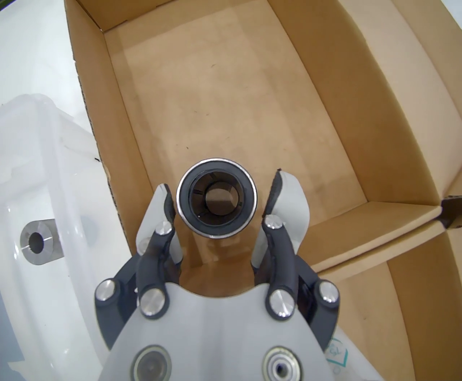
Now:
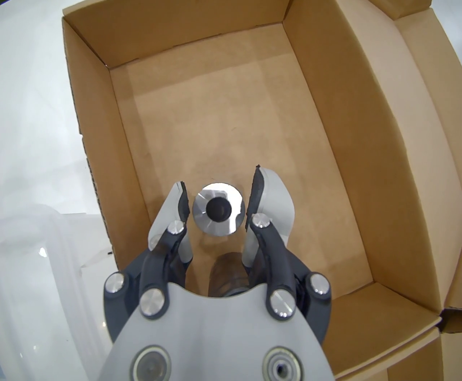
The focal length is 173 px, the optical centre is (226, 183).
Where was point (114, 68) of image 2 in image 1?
[108, 31]
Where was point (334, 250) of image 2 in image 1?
[320, 171]
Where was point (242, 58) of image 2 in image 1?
[217, 7]
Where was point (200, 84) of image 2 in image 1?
[180, 33]
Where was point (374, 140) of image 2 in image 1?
[338, 44]
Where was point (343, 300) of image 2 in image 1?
[334, 220]
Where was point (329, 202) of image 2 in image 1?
[311, 125]
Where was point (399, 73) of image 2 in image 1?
out of view
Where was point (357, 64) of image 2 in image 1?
out of view
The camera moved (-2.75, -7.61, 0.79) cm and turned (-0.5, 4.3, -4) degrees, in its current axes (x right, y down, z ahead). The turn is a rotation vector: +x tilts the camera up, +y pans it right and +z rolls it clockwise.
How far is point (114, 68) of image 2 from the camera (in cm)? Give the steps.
Same point in image 1: (108, 31)
Lens distortion: too large to triangulate
Depth by eye ≈ 17.6 cm
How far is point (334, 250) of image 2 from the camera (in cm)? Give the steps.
Same point in image 1: (320, 171)
Lens distortion: small
Corrected for the turn = (320, 171) rotated by (0.5, -4.3, 4) degrees = (304, 176)
Parallax in y = 176 - 250 = -74 px
Pixels from centre = 176 - 183 = -7 px
Depth = (focal length × move down - pixels from centre × move ahead) / parallax = (173 × (-7.61) - (-7) × 0.79) / (-74) = (-1316.53 - (-5.53)) / (-74) = -1311 / (-74) = 17.7 cm
